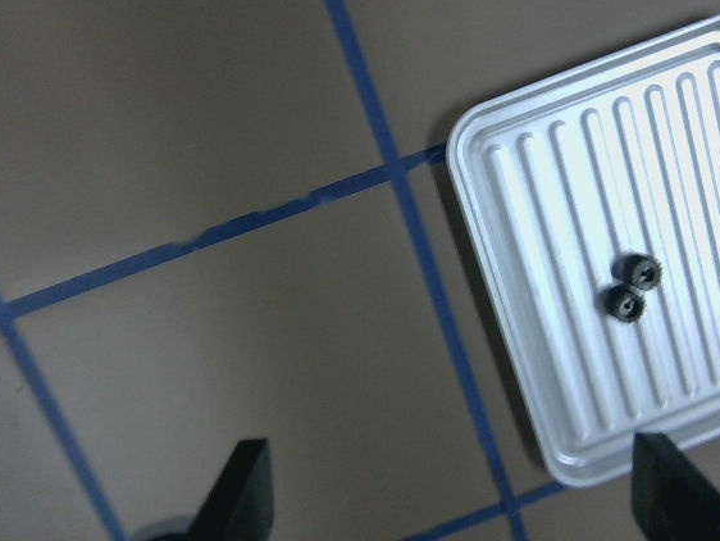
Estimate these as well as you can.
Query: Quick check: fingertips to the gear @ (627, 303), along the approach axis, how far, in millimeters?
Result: 211 millimeters
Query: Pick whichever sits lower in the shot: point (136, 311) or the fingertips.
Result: The fingertips
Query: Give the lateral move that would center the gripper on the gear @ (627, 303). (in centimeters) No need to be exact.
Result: 13 centimeters to the right
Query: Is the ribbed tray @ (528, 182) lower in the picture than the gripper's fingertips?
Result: Nope
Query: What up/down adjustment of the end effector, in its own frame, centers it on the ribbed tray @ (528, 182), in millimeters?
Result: 69 millimeters up
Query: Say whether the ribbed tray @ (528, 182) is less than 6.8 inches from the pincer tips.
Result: Nope
